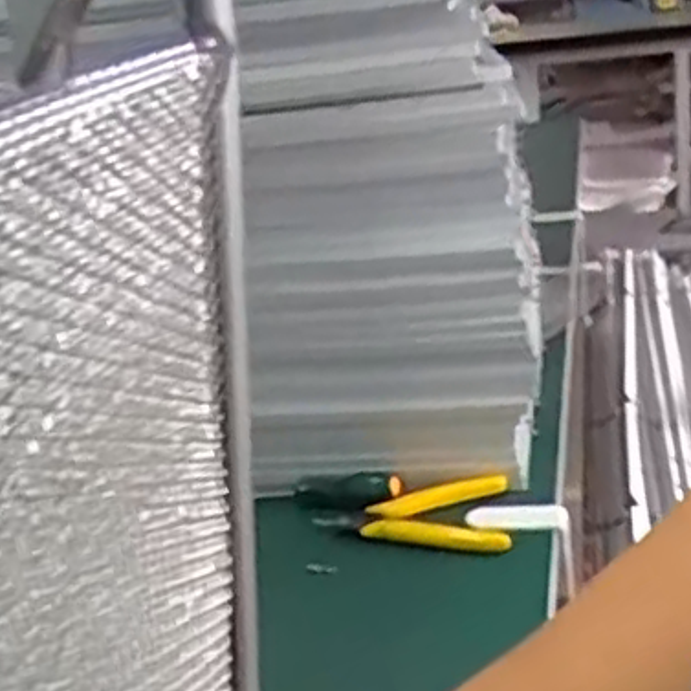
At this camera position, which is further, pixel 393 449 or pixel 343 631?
pixel 393 449

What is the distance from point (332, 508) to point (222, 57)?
51.3cm

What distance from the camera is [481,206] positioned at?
0.688 meters

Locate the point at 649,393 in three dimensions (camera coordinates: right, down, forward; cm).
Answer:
(31.0, 4.8, 112.7)

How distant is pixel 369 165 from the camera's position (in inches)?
27.41

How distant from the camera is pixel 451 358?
0.713 m

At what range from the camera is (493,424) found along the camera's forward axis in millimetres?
718

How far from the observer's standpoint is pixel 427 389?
0.722m

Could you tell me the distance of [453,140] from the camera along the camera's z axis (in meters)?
0.688

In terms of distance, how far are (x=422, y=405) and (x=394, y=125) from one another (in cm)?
17.9

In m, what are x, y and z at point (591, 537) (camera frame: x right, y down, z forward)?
(0.207, 0.162, 0.930)

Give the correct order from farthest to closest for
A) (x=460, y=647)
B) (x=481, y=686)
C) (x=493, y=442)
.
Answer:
(x=493, y=442) > (x=460, y=647) > (x=481, y=686)

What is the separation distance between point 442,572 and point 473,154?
0.255 metres

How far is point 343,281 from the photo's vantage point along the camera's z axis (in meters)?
0.716

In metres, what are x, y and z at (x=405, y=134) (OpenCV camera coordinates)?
(0.038, -0.131, 0.694)

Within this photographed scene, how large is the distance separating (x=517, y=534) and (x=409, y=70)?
0.290 meters

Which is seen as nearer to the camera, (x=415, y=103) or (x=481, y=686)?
(x=481, y=686)

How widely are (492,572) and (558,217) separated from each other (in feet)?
2.362

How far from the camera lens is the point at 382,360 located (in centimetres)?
72.3

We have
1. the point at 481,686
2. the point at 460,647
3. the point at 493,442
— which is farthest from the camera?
the point at 493,442

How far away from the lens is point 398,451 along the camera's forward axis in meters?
0.732

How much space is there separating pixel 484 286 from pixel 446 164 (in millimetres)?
79
